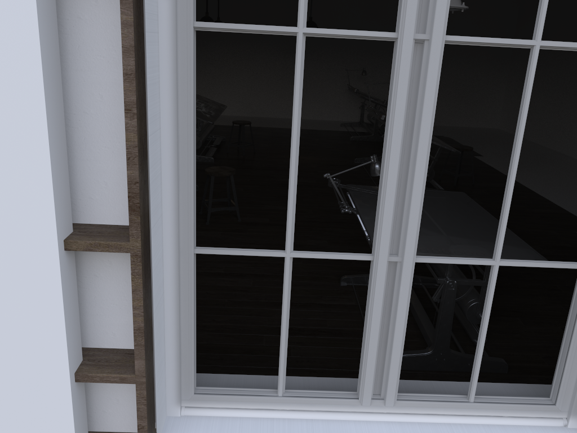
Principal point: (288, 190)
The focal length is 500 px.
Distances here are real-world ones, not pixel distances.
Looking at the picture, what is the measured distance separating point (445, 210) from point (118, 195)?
2.46 metres

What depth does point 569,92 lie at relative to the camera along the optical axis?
9.65 meters

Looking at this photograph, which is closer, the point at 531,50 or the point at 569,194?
the point at 531,50

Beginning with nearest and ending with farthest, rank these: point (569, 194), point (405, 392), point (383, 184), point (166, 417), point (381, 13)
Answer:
point (383, 184) → point (166, 417) → point (405, 392) → point (569, 194) → point (381, 13)

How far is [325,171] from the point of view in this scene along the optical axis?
7.40 meters

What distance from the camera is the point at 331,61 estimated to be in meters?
12.1

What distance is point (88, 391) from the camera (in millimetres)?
1644

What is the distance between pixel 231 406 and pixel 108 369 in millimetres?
422

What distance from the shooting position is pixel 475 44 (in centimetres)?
137

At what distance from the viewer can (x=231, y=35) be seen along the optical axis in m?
11.9

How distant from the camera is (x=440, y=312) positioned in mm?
2819

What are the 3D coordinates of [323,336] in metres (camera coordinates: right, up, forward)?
(0.22, -0.94, 3.21)

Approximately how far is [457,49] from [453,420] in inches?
462

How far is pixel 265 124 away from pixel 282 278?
25.4 feet

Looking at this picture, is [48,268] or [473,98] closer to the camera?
[48,268]

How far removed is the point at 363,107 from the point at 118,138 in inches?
414

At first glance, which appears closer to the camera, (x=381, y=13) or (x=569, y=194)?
(x=569, y=194)

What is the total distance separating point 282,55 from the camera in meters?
12.0

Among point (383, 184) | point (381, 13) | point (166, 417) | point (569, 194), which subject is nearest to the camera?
point (383, 184)

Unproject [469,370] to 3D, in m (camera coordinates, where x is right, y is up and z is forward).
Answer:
(1.06, -1.06, 2.93)

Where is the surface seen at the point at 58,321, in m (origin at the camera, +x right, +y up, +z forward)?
(-0.64, -0.36, 1.38)

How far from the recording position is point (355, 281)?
12.9 feet

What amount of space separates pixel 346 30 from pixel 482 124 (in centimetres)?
1229
